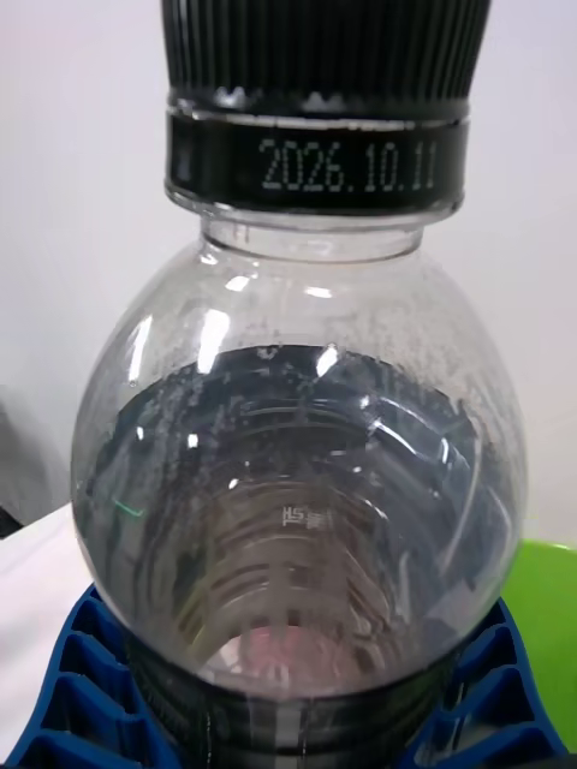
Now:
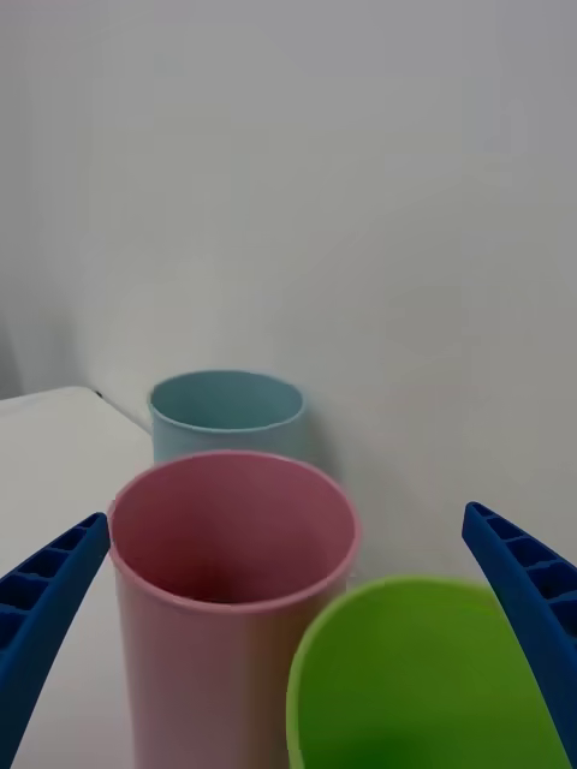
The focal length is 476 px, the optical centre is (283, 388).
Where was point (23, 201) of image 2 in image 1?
[43, 324]
